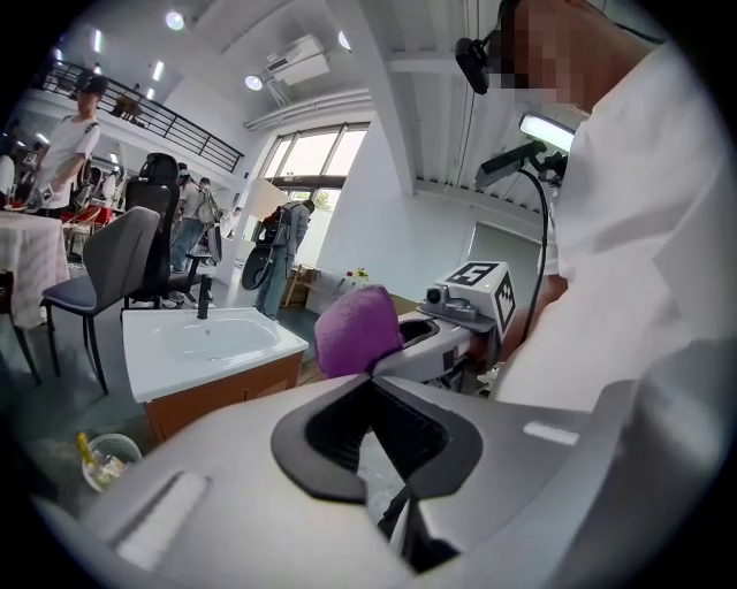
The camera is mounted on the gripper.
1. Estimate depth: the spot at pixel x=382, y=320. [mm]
around 141 mm
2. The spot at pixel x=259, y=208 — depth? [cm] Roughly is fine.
around 263 cm
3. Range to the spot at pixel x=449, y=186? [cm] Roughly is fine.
around 249 cm
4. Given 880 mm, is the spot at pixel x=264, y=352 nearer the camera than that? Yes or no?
yes
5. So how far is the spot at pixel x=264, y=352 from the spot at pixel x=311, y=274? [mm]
around 2670 mm
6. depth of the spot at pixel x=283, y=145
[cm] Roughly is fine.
around 415 cm
